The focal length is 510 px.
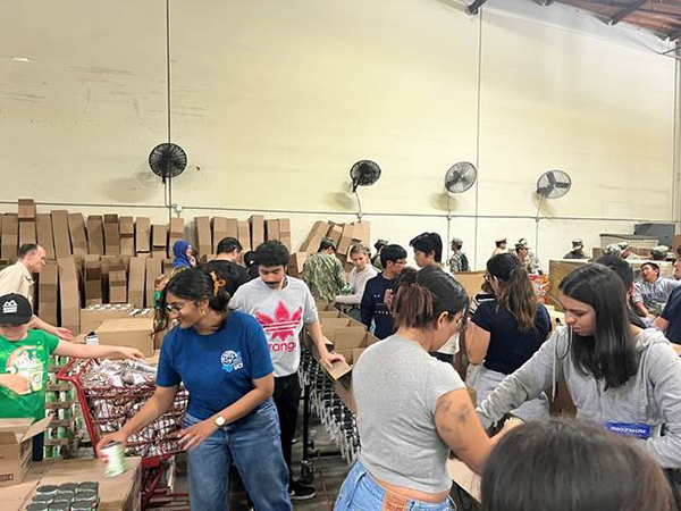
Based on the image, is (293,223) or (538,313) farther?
(293,223)

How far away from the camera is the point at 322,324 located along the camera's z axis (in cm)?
357

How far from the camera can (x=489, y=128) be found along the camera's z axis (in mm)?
9469

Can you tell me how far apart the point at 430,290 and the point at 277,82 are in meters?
7.40

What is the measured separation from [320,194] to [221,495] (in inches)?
262

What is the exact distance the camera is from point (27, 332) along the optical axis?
2520 mm

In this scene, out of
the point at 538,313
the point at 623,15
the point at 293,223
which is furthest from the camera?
the point at 623,15

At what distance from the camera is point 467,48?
929cm

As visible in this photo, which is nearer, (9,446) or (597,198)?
(9,446)

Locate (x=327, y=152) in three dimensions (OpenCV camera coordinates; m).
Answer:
(-0.22, -1.69, 8.38)

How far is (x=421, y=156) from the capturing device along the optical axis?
898 cm

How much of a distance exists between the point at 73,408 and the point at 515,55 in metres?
9.52

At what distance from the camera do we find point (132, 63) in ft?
24.0

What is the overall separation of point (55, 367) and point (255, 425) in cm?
180

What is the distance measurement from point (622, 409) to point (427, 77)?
8411 millimetres

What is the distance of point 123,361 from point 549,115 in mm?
9536

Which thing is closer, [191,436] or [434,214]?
[191,436]

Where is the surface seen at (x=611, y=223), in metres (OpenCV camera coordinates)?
(5.57, -0.67, 10.45)

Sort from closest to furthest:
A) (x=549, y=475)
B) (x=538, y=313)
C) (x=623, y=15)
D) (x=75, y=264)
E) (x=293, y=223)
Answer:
(x=549, y=475) → (x=538, y=313) → (x=75, y=264) → (x=293, y=223) → (x=623, y=15)

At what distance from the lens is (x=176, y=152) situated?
7.06 m

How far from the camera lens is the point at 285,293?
8.96 feet

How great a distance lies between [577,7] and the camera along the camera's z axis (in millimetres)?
10078

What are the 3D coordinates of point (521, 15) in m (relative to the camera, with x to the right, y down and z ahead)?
(3.46, -4.59, 9.71)
